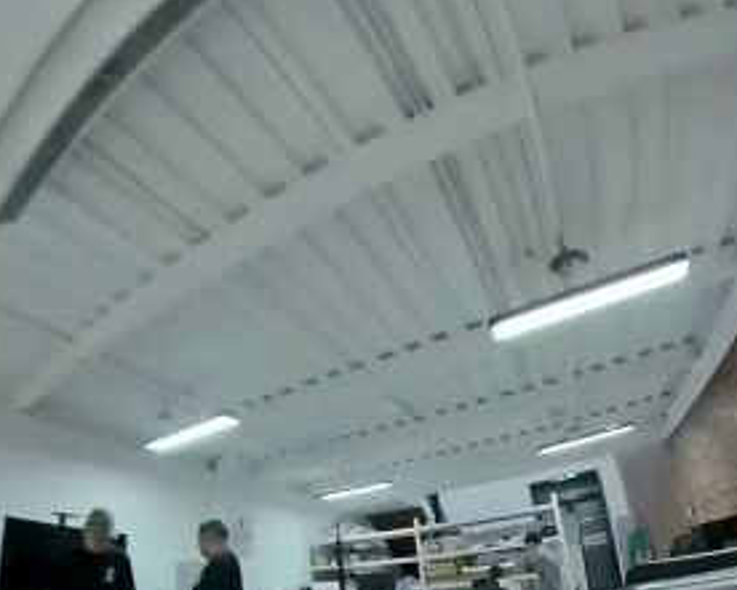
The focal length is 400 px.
<question>Depth check: which is nearer the camera, the point at 236,401 or the point at 663,148?</question>
<answer>The point at 663,148</answer>
<question>Depth of the point at 570,495 from the viewer? Answer in m.</question>
<answer>Roughly 5.13 m</answer>
<question>In this picture, how far from the camera is the point at 97,415? Answer in m.</question>
<answer>Roughly 3.61 m</answer>
<question>From this vantage point, how far off is the point at 78,471? Answer in m.</question>
<answer>Roughly 3.32 m</answer>
<question>Taking depth into account, what's the distance between the point at 78,471 and the point at 663,148? Answer in m.</question>
<answer>Roughly 5.40 m</answer>
